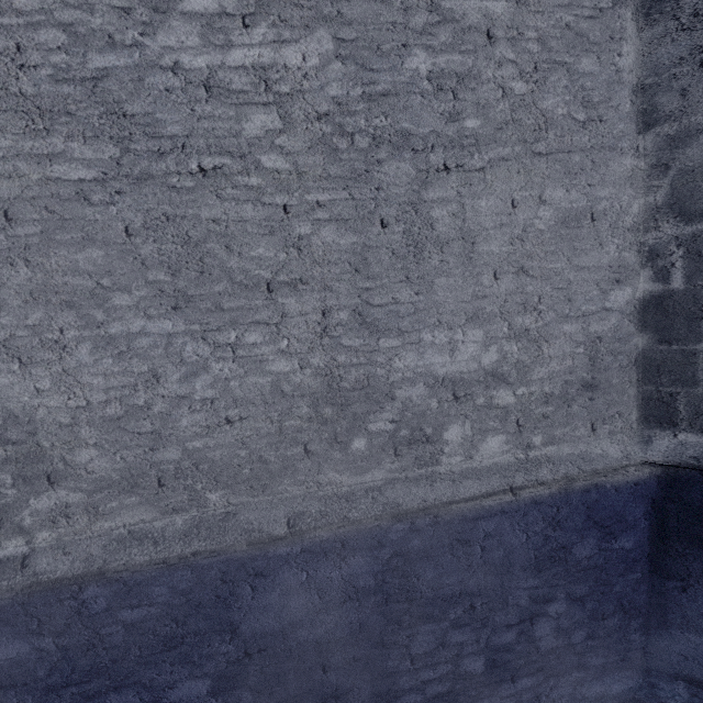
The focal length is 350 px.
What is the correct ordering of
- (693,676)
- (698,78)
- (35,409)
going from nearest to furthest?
1. (35,409)
2. (698,78)
3. (693,676)

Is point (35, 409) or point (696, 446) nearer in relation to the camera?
point (35, 409)

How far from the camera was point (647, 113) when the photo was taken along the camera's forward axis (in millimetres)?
2605

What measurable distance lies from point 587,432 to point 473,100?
2.62 meters

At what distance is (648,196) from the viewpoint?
2.67 meters

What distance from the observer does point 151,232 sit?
2.20 metres

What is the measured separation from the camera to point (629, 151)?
104 inches

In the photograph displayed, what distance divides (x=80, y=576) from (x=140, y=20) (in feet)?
11.1

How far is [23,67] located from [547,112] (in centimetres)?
333

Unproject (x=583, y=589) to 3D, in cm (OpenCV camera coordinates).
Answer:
(184, 188, 278)

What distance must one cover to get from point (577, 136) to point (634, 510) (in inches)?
113

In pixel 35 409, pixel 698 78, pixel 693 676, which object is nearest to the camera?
pixel 35 409

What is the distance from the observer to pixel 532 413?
2.71m

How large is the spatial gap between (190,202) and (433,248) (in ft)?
5.34

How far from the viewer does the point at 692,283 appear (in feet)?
8.50

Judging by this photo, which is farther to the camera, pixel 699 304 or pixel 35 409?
pixel 699 304

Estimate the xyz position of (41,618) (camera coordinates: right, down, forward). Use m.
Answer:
(-1.88, 1.62, 2.13)

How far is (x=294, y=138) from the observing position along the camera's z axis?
2275 mm

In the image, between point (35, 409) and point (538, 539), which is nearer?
point (35, 409)

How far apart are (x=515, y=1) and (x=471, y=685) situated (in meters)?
5.02

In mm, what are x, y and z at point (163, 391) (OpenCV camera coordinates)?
(-1228, 261, 2291)

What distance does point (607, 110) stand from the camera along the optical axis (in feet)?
8.48

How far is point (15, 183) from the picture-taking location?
2064 mm
